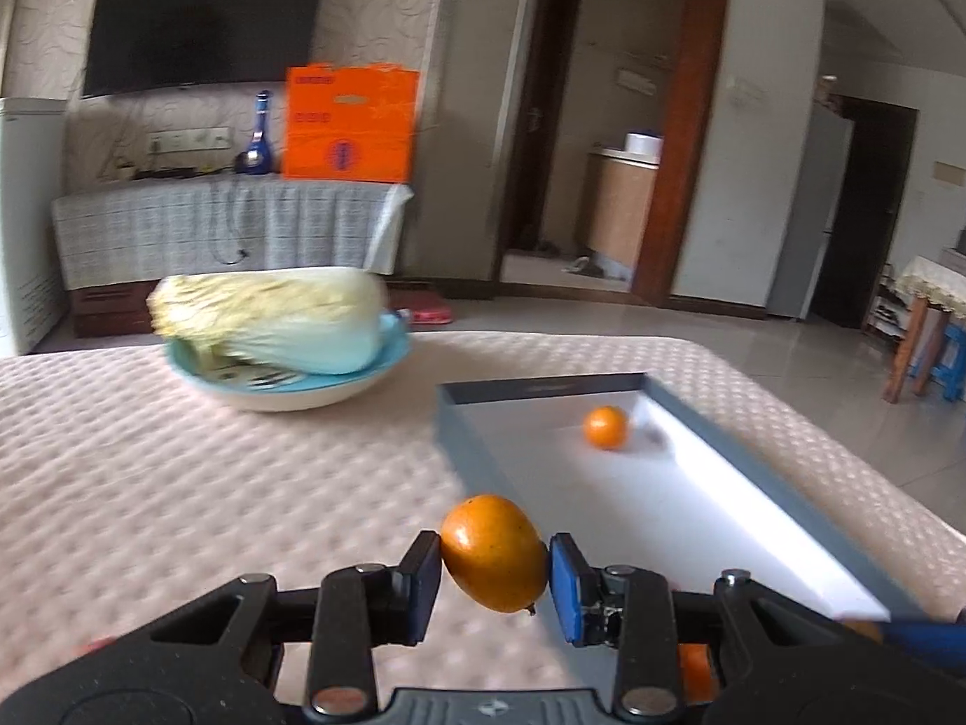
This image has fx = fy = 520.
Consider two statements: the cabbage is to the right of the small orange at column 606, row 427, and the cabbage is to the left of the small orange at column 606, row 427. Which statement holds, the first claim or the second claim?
The second claim
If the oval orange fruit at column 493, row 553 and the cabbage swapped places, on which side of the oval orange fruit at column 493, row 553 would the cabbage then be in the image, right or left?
Right
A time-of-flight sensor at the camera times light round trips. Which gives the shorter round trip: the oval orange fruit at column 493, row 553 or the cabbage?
The oval orange fruit
